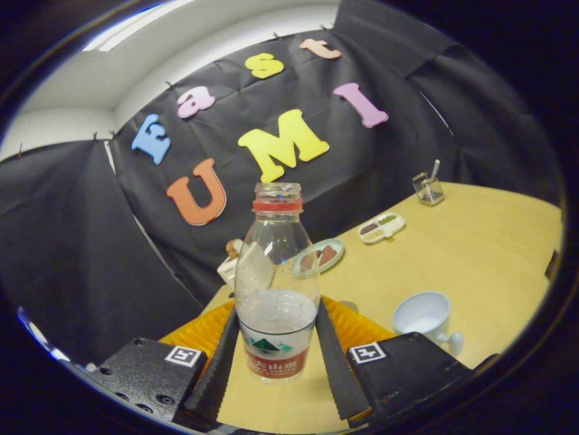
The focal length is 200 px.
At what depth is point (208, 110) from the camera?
2.820ft

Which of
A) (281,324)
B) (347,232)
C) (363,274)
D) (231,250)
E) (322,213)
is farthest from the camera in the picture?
(322,213)

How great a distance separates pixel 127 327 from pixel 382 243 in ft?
3.819

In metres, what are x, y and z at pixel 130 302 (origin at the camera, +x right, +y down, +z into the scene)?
(-0.757, 0.468, 0.631)

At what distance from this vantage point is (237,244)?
0.675 m

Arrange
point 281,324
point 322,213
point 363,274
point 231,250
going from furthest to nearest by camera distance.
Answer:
point 322,213, point 231,250, point 363,274, point 281,324

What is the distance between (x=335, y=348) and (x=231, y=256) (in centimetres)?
62.2

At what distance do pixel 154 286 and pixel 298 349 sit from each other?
1013mm

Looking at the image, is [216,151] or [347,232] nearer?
[347,232]

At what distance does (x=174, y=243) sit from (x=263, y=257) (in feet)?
3.267

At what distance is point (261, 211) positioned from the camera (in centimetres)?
10.8

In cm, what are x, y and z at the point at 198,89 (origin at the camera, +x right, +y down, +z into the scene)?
(-51.9, -89.4, 85.1)

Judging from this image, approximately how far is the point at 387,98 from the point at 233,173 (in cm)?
93.9

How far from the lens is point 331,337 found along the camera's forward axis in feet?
0.275

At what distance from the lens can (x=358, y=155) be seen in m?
0.814

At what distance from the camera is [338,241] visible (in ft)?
2.227

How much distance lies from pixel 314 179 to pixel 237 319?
2.583 feet

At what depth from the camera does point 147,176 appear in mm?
901

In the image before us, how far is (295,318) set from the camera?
9.9cm

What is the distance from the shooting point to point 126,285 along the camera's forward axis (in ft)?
2.175

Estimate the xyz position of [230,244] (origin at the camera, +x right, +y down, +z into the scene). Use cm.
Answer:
(-21.0, 10.8, 67.2)

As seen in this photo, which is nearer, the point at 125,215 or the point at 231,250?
the point at 231,250

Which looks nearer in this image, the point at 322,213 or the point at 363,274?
the point at 363,274
